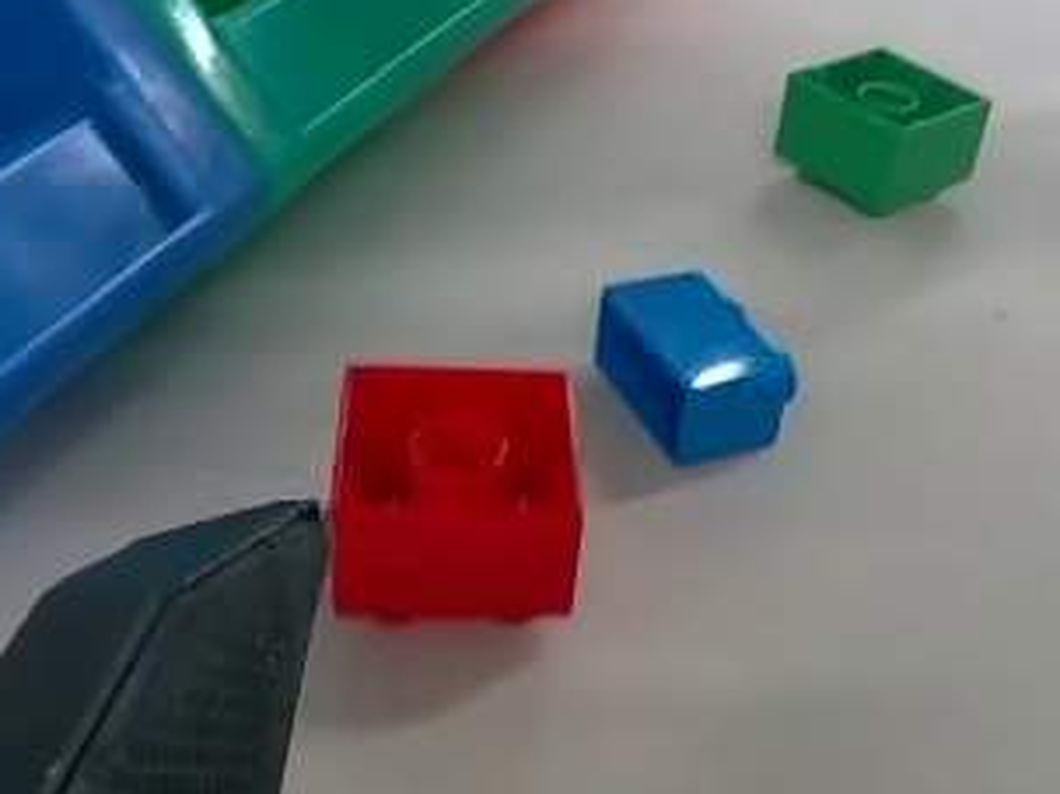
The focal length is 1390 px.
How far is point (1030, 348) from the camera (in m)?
0.258
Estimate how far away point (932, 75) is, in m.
0.294
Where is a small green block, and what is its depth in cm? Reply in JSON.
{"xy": [876, 131], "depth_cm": 28.1}
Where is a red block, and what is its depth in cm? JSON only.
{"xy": [456, 501], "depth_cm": 17.2}
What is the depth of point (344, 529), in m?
0.167
